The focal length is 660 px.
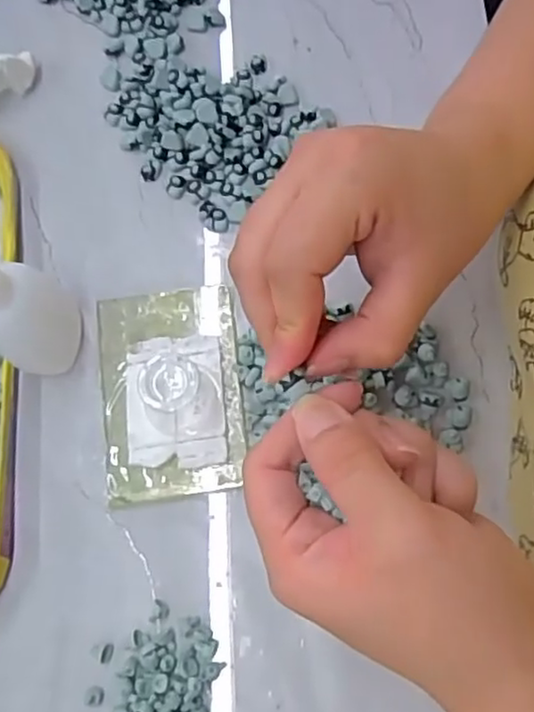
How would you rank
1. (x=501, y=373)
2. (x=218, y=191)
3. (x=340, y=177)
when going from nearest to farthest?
1. (x=340, y=177)
2. (x=501, y=373)
3. (x=218, y=191)

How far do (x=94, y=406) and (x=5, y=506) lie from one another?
6.2 cm

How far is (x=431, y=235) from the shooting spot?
8.45 inches

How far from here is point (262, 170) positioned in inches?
14.47

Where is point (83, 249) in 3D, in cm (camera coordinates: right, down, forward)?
(-10.0, -5.9, 37.1)

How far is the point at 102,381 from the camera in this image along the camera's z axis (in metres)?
0.343

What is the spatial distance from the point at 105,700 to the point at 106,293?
0.648ft

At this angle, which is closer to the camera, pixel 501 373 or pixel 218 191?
pixel 501 373

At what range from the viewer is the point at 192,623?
30.8 cm

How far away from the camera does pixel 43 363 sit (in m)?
0.335

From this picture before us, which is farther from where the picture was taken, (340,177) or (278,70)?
(278,70)

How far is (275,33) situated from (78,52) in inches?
4.71

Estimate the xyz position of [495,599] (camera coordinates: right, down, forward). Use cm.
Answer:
(6.7, 7.1, 19.0)

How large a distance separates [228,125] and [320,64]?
0.241 ft

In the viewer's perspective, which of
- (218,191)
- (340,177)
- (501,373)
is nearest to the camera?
(340,177)

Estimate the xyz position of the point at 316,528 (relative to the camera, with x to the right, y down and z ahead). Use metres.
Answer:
(0.016, 0.055, 0.210)

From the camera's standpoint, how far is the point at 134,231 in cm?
37.2

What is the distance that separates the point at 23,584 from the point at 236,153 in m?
0.247

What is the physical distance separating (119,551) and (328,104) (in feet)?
0.880

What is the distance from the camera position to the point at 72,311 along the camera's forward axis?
33.3 centimetres

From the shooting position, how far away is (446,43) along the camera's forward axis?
0.390 metres

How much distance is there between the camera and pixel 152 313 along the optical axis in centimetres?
35.2
